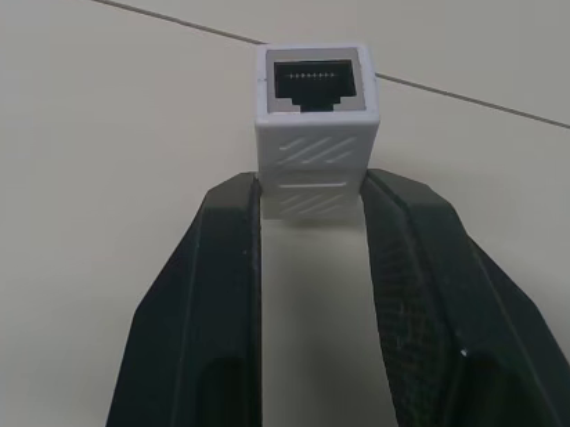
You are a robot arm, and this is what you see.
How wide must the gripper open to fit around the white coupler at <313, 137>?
Approximately 0.8 inches.
